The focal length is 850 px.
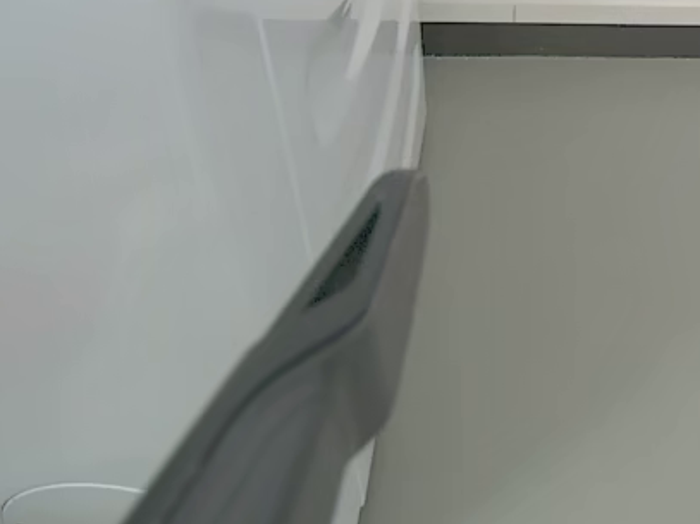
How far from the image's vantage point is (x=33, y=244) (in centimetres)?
35.5

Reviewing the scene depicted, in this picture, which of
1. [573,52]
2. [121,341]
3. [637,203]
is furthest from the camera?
[573,52]

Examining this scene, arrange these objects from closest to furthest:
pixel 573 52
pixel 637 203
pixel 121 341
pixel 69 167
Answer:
pixel 69 167, pixel 121 341, pixel 637 203, pixel 573 52

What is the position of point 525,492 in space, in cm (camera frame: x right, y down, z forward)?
(11.8, 15.6, 58.4)

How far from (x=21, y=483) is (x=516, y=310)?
361mm

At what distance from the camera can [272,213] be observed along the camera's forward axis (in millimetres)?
361

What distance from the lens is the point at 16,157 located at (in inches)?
12.70

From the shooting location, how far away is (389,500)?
599 mm

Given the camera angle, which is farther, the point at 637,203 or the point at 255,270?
the point at 637,203

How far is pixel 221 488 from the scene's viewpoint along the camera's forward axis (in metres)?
0.078

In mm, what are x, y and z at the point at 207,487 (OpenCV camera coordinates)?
(-11, 18, 78)

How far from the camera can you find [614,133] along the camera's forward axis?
2.719 feet

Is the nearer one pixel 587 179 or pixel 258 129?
pixel 258 129

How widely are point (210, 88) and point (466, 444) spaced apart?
1.295ft

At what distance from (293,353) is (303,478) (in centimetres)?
1.3

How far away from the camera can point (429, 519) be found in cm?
58.5

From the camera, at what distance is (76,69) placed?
29.1cm

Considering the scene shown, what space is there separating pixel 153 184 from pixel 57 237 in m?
0.050

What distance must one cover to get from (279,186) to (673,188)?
515 mm

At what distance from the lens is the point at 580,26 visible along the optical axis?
2.968 feet

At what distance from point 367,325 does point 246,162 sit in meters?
0.247

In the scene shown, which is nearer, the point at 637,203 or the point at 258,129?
the point at 258,129

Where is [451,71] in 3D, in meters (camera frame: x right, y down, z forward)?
(0.110, -0.215, 0.948)
